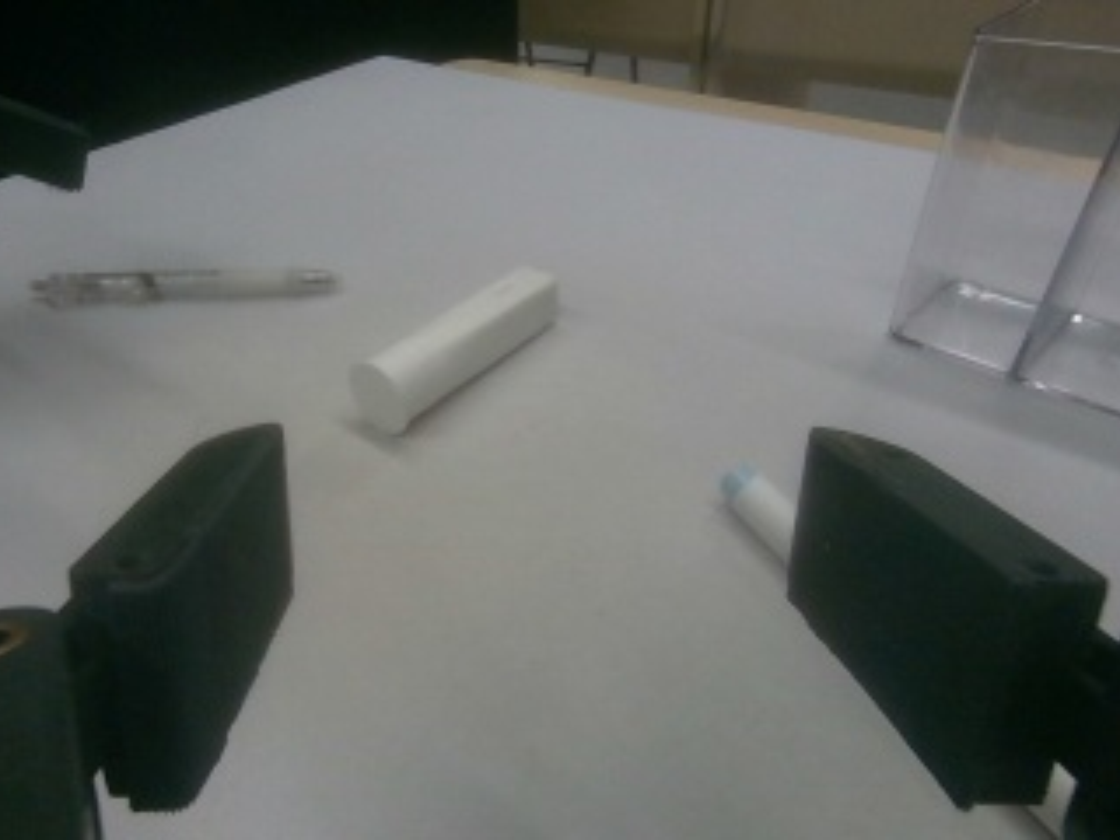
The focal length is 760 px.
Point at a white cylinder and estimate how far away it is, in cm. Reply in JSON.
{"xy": [481, 330], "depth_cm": 26.8}
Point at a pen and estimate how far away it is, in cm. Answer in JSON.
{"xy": [208, 285], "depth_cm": 34.2}
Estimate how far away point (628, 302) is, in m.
0.313
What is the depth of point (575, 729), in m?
0.170
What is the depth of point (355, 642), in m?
0.193
